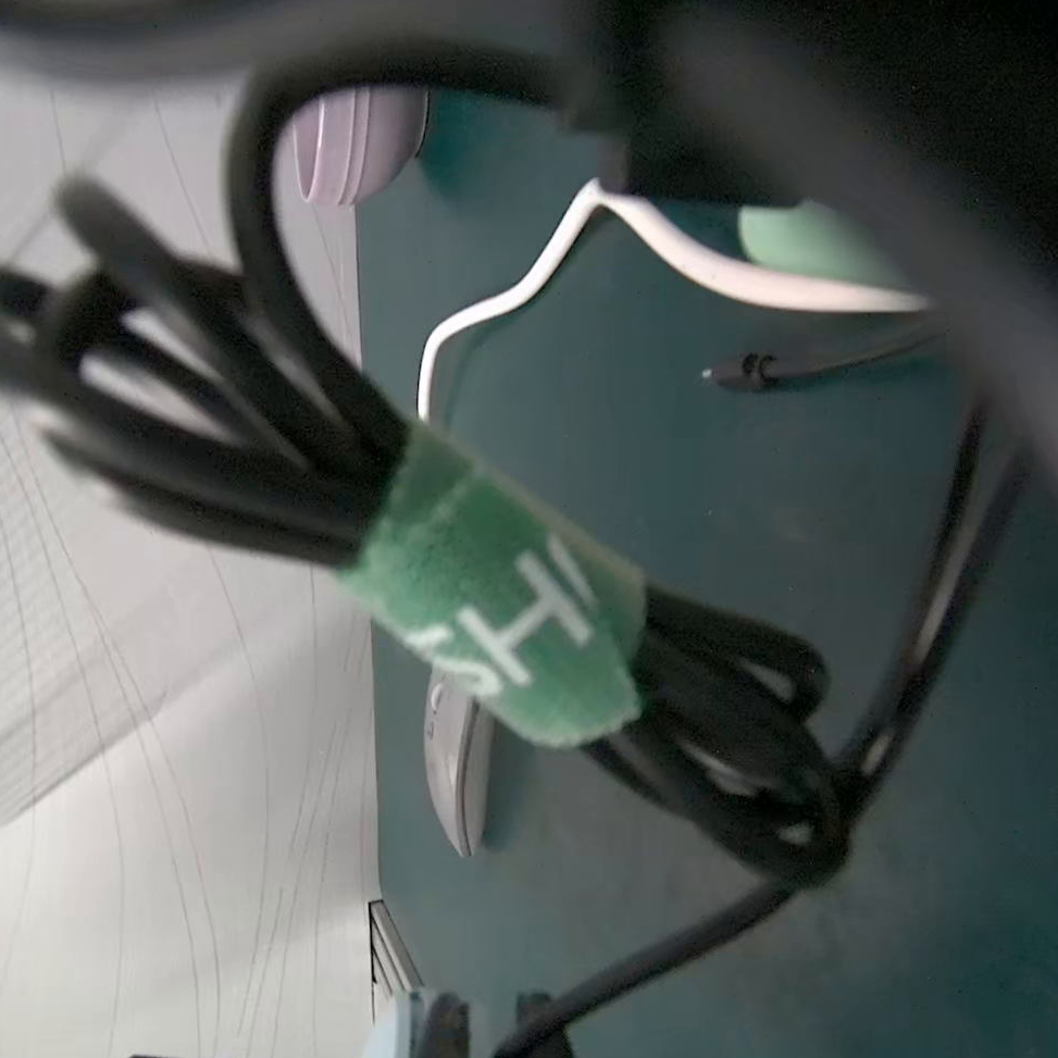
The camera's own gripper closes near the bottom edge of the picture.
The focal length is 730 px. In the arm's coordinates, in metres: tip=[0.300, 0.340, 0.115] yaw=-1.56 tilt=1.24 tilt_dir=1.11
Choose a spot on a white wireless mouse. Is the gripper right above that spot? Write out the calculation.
White wireless mouse: pixel (453, 722)
Where the gripper would land: (1030, 921)
Gap right in the picture: about -0.256 m
Gap up in the picture: about -0.001 m
Picture right, in the arm's axes = (cos(yaw), sin(yaw)) = (cos(-1.56), sin(-1.56)) = (0.011, -1.000)
Picture up, in the arm's axes = (-sin(yaw), cos(yaw)) = (1.000, 0.011)
Move = gap right * picture right + gap up * picture up = -0.256 * (0.011, -1.000) + (-0.001) * (1.000, 0.011) = (-0.004, 0.256) m
Target = tip + move = (0.300, 0.340) + (-0.004, 0.256) = (0.296, 0.596) m
Length of the move = sqrt((-0.004)^2 + 0.256^2) = 0.256 m
Lined up (within 0.02 m)? 0.256 >= 0.02, so no
